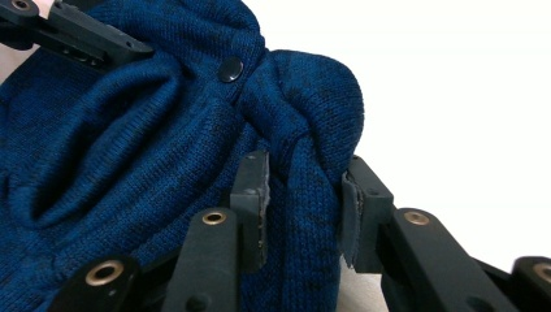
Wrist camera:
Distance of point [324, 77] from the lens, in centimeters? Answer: 9.1 cm
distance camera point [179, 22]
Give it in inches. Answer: 4.2 in
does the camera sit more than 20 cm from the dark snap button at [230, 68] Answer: no
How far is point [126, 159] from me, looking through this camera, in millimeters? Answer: 102 mm
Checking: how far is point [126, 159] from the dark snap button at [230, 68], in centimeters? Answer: 5.0 cm
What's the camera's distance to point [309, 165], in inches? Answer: 3.3 in
